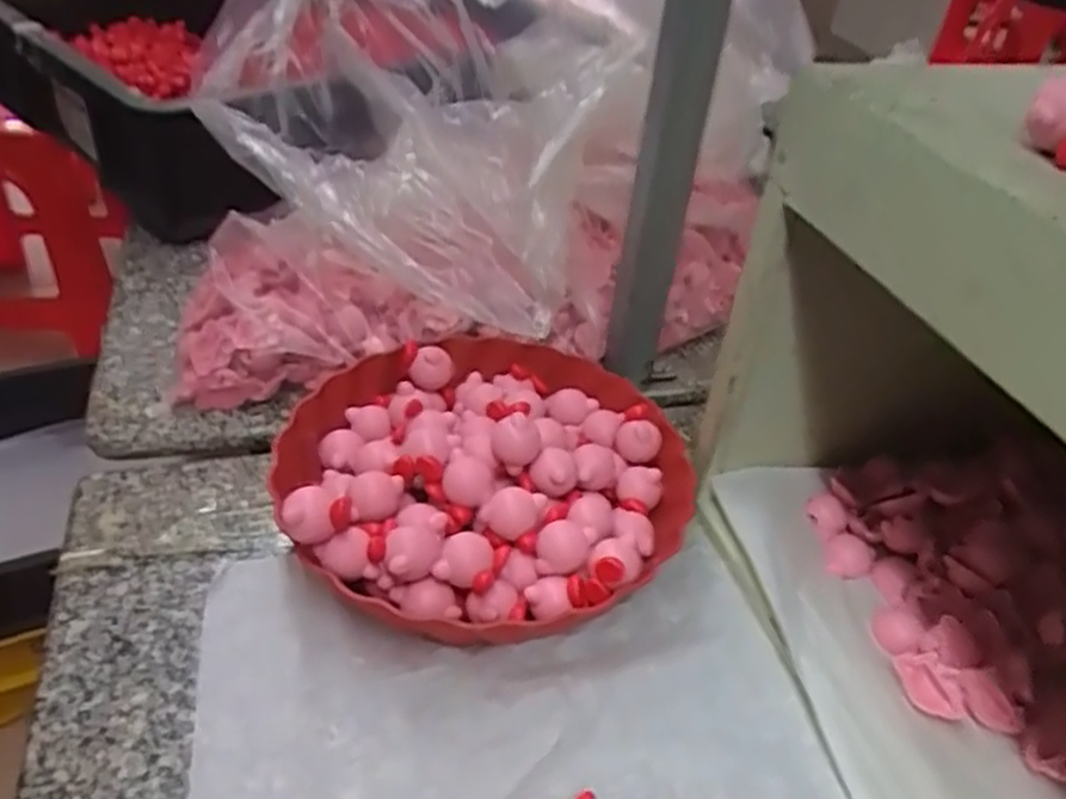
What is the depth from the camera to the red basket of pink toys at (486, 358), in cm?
51.1
